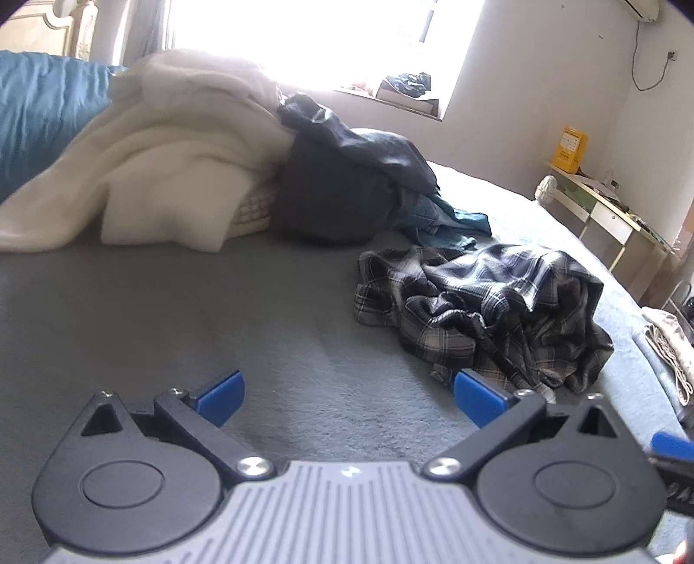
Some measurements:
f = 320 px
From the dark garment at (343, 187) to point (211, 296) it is 19.6cm.
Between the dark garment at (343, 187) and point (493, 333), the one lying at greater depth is the dark garment at (343, 187).
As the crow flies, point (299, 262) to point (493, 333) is 21.5cm.
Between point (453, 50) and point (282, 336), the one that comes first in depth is point (282, 336).
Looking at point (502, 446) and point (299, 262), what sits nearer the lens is point (502, 446).
